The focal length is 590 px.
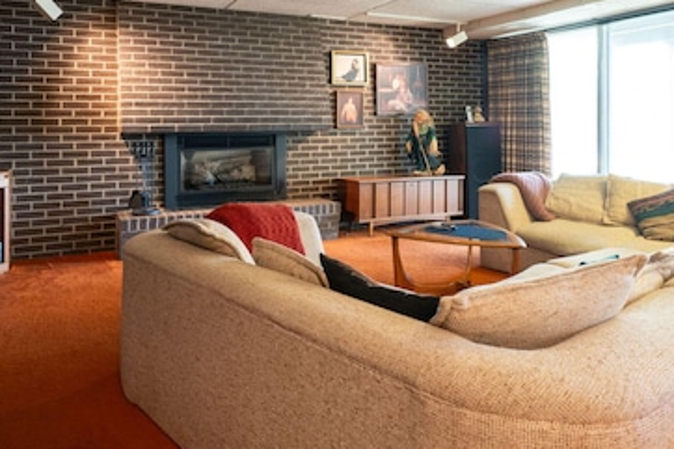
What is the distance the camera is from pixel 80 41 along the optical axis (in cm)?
485

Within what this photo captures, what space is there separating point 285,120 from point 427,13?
1.75m

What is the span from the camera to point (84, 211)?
16.6 feet

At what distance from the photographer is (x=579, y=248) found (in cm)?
379

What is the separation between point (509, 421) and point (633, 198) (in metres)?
3.62

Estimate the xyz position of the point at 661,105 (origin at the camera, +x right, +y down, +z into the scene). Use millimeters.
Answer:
(2868, -1066, 5265)

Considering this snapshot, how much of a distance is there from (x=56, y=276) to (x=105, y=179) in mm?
1125

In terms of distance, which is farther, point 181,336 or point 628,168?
point 628,168

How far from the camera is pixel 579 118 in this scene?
6032mm

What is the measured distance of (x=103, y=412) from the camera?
2231mm

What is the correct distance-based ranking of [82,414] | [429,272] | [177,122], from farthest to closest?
[177,122] → [429,272] → [82,414]

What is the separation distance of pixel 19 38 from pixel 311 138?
2.82 meters

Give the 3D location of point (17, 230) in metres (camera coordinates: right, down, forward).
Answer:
(-2.65, 0.04, 4.79)

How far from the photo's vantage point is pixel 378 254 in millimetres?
5141

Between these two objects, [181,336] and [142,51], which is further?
[142,51]

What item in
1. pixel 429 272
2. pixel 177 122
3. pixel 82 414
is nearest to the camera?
pixel 82 414

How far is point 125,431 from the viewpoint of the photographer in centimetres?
209

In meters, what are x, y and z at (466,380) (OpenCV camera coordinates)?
(0.21, 0.26, 1.01)

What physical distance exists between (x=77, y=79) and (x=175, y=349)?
3.81 m

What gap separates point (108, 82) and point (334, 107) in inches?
89.6

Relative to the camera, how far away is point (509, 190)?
4408 millimetres

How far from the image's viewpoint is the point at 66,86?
483cm

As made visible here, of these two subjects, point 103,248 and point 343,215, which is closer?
point 103,248
